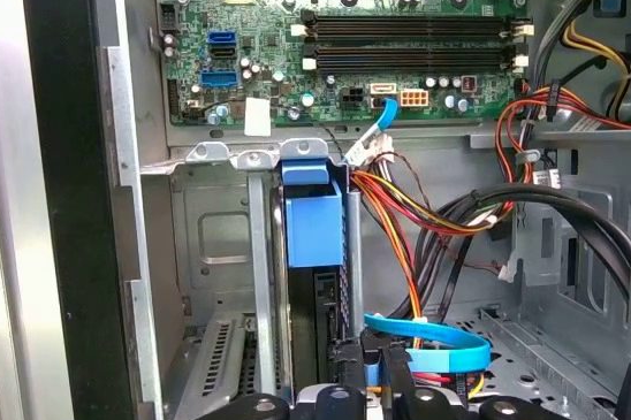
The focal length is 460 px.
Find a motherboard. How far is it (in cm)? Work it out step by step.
Position in the image: (348, 22)
Endpoints: (160, 22), (526, 22)
Span in pixels = 526 − 160 = 366 px
True span ≈ 24.2 cm
Depth = focal length × true span / span in pixels = 460 × 24.2 / 366 = 30.4 cm
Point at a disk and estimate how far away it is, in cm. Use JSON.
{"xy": [314, 262], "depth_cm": 17.5}
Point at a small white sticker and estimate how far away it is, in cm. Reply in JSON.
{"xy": [256, 115], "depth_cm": 24.9}
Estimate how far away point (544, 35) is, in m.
0.333
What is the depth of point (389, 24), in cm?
30.6
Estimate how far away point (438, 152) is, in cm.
33.8
